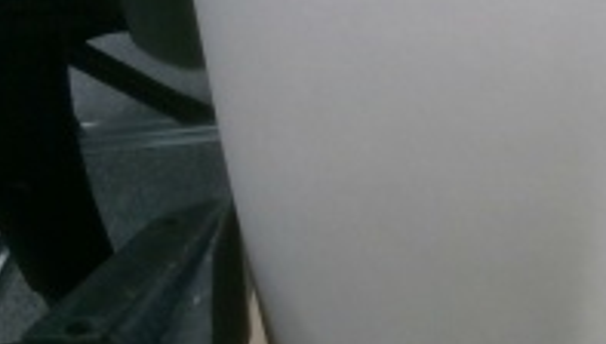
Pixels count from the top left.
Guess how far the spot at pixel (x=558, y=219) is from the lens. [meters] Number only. 0.064
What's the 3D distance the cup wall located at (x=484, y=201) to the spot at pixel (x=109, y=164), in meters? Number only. 1.311
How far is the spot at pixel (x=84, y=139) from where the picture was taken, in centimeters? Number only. 140.3
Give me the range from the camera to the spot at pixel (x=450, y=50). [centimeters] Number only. 6.2
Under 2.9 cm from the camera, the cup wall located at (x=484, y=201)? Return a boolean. False
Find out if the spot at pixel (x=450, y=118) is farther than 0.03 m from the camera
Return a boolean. True
